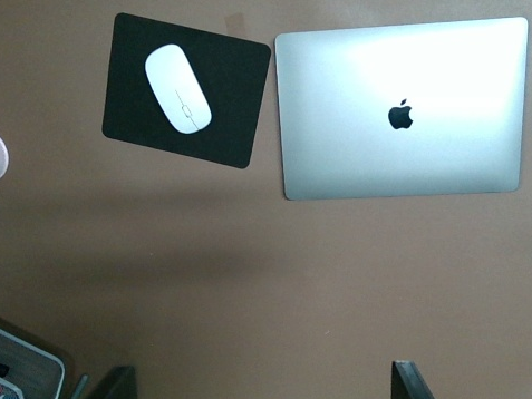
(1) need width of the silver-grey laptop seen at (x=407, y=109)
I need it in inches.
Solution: about 8.2 inches
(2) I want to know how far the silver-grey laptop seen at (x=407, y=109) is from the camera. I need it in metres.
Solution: about 0.542 metres
